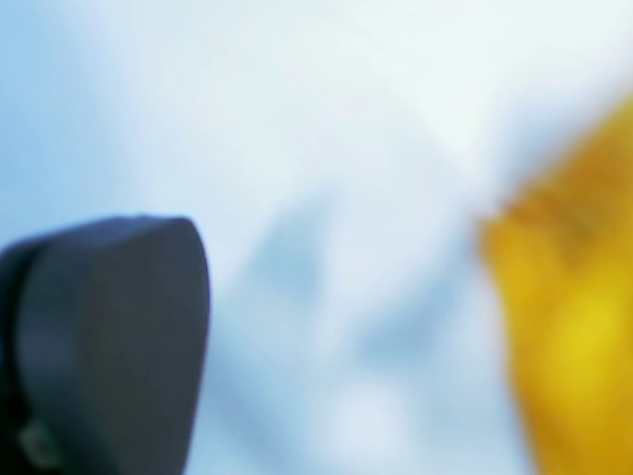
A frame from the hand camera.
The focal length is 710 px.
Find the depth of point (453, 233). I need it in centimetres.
21.1 cm

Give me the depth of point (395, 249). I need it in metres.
0.211 m

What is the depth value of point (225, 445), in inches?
7.7 in

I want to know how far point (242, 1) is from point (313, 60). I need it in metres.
0.030 m

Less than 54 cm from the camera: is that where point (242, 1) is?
yes

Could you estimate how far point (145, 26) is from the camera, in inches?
9.4 in

